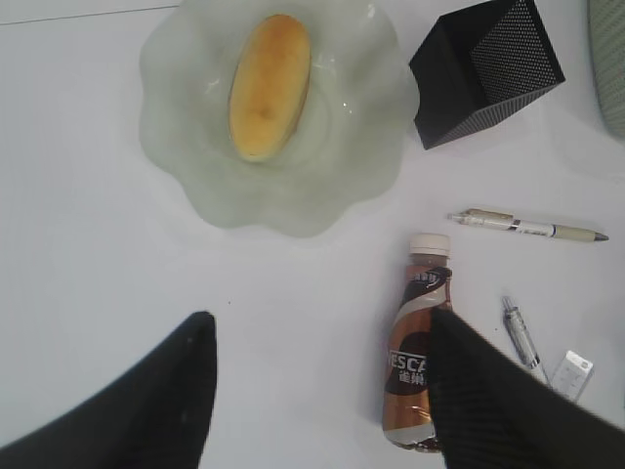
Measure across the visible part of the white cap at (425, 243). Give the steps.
Physical size ≈ 3.1 cm
Edges: (410, 242), (449, 246)
Apparent size = √((449 - 410)² + (246 - 242)²) = 39 px
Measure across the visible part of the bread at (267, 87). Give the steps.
Physical size ≈ 5.7 cm
Edges: (234, 77), (305, 99)
Apparent size = √((305 - 234)² + (99 - 77)²) = 74 px
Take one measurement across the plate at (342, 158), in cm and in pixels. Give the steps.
Physical size ≈ 20.9 cm
Edges: (141, 118), (413, 118)
Apparent size = 413 - 141 = 272 px
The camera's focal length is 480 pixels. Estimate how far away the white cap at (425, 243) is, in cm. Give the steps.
Depth = focal length × physical size / apparent size = 480 × 3.1 / 39 = 38.2 cm
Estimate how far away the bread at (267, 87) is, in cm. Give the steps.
Depth = focal length × physical size / apparent size = 480 × 5.7 / 74 = 37.0 cm
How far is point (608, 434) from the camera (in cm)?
6.9
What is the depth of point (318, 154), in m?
0.42
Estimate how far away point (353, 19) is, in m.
0.40
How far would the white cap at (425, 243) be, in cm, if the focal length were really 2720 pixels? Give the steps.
Depth = focal length × physical size / apparent size = 2720 × 3.1 / 39 = 216.2 cm
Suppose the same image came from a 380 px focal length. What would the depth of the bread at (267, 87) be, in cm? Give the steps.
Depth = focal length × physical size / apparent size = 380 × 5.7 / 74 = 29.3 cm
